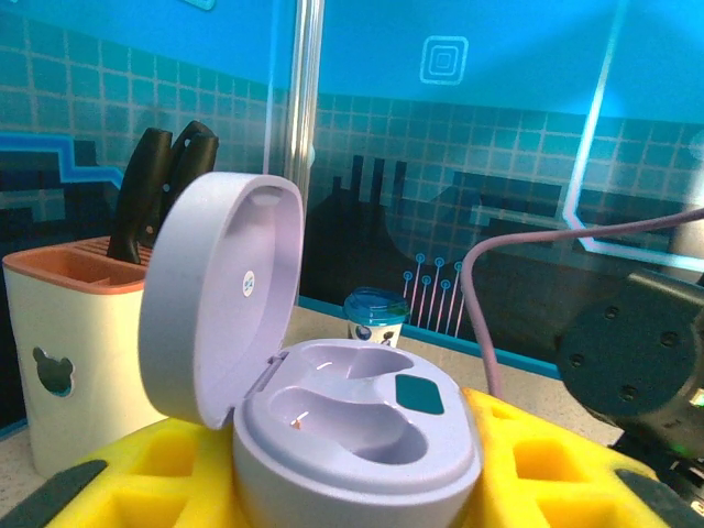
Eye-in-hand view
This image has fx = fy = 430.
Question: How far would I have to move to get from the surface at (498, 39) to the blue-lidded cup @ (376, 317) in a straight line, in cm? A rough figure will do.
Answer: around 49 centimeters

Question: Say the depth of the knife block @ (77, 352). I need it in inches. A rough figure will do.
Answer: around 13 inches

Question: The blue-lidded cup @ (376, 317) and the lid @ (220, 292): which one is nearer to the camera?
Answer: the lid

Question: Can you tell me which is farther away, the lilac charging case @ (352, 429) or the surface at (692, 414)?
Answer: the surface at (692, 414)

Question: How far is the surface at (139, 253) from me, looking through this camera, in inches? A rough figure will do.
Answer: around 15 inches

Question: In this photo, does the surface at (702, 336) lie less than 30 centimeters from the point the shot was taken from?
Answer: yes

